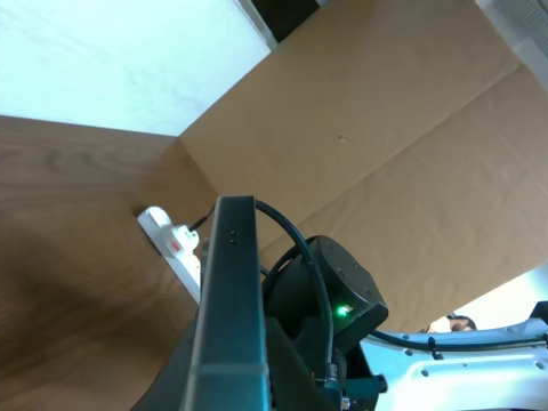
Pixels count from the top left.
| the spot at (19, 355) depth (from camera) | 33.4 centimetres |
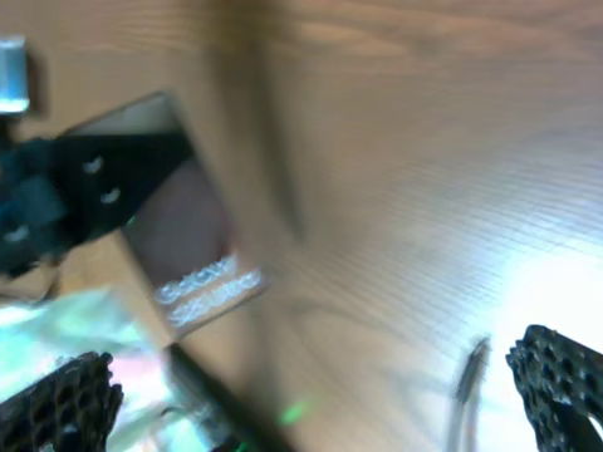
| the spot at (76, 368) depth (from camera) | 8.5 centimetres |
